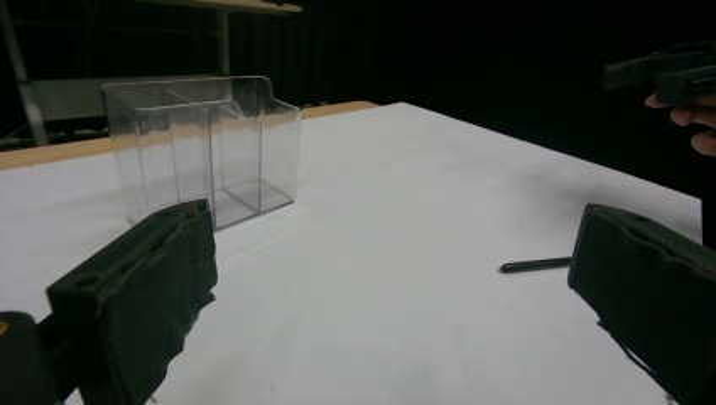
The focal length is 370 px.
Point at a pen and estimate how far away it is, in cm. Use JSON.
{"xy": [559, 262], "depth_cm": 30.7}
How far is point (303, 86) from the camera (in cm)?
251.2
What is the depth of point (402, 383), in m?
0.19
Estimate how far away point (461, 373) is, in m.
0.20
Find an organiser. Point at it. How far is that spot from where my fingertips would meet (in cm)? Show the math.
Where the fingertips would meet: at (389, 227), depth ~ 11.4 cm
Organiser: at (205, 134), depth ~ 24.3 cm
Ahead = object depth - fingertip depth = 24.3 - 11.4 = 12.9 cm
Right of the fingertips ~ -11.1 cm
Down from the fingertips ~ -5.3 cm
Total distance = sqrt(ahead**2 + right**2 + down**2) = sqrt(12.9**2 + (-11.1)**2 + (-5.3)**2) = 17.8 cm
